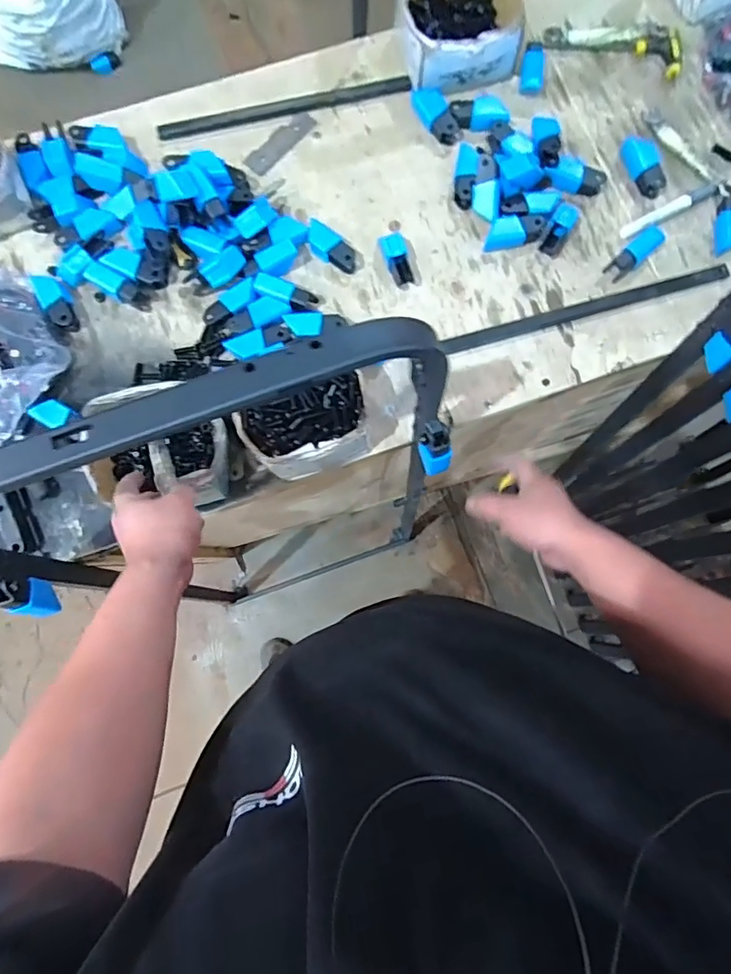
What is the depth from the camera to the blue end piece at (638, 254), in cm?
72.4
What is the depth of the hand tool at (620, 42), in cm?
79.6
